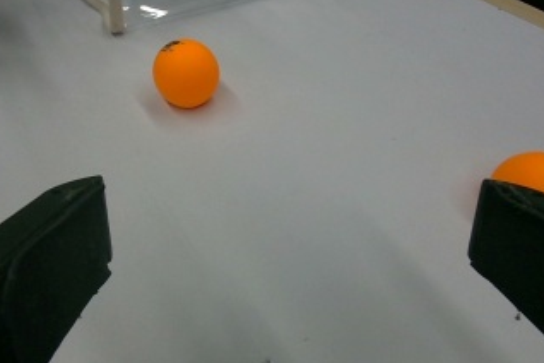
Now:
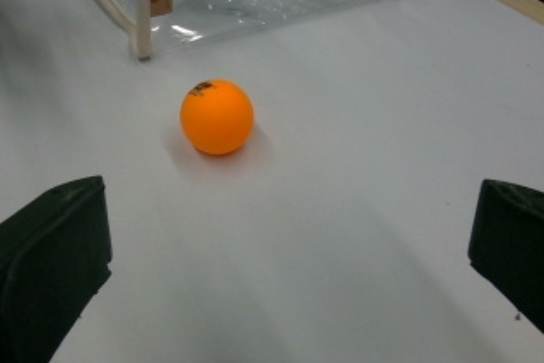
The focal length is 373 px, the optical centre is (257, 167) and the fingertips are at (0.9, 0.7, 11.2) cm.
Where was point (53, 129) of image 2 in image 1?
[34, 93]
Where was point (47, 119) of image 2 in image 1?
[26, 85]
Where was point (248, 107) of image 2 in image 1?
[214, 62]
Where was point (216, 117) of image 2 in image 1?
[185, 71]
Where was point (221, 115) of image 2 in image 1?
[189, 69]
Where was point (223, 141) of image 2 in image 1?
[192, 93]
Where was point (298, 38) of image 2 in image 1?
[259, 14]
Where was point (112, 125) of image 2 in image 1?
[90, 89]
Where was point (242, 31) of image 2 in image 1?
[207, 8]
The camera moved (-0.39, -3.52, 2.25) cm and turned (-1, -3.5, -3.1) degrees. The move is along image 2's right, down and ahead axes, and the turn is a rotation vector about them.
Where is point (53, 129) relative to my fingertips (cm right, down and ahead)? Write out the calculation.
Same point in image 1: (34, 93)
Lens distortion: small
Corrected for the turn = (34, 93) rotated by (1, 3.5, 3.1) degrees = (67, 78)
Parallax in y = 78 - 129 = -51 px
Pixels from centre = 78 - 167 = -89 px
Depth = (focal length × move down - pixels from centre × move ahead) / parallax = (373 × (-3.52) - (-89) × 2.25) / (-51) = (-1312.96 - (-200.25)) / (-51) = -1112.71 / (-51) = 21.8 cm
Right of the camera = (x - centre x) × depth / focal length = (53 - 257) × 21.8 / 373 = -11.9 cm
Down from the camera = (y - centre y) × depth / focal length = (129 - 167) × 21.8 / 373 = -2.2 cm
Offset = (right, down, depth) - fingertips = (-11.9, -2.2, 21.8) - (0.9, 0.7, 11.2) = (-12.8, -2.9, 10.6) cm
Between the fingers? no
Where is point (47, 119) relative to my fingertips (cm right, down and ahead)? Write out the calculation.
Same point in image 1: (26, 85)
Lens distortion: small
Corrected for the turn = (26, 85) rotated by (1, 3.5, 3.1) degrees = (60, 70)
Parallax in y = 70 - 119 = -49 px
Pixels from centre = 70 - 167 = -97 px
Depth = (focal length × move down - pixels from centre × move ahead) / parallax = (373 × (-3.52) - (-97) × 2.25) / (-49) = (-1312.96 - (-218.25)) / (-49) = -1094.71 / (-49) = 22.3 cm
Right of the camera = (x - centre x) × depth / focal length = (47 - 257) × 22.3 / 373 = -12.6 cm
Down from the camera = (y - centre y) × depth / focal length = (119 - 167) × 22.3 / 373 = -2.9 cm
Offset = (right, down, depth) - fingertips = (-12.6, -2.9, 22.3) - (0.9, 0.7, 11.2) = (-13.5, -3.6, 11.1) cm
Between the fingers? no
